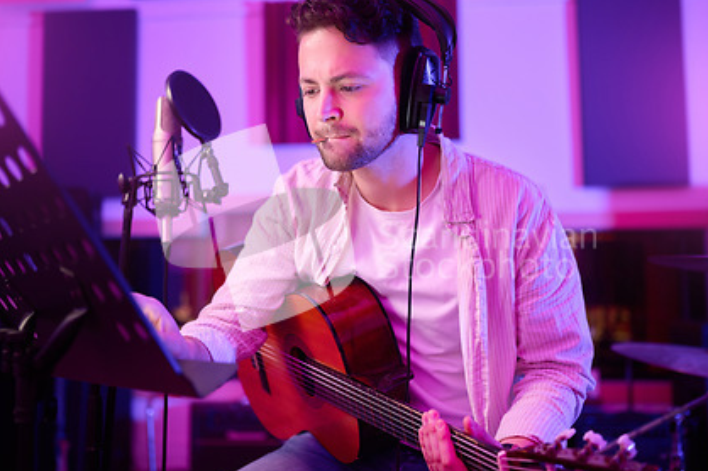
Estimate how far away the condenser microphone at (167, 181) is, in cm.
161.3
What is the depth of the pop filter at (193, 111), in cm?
164.2
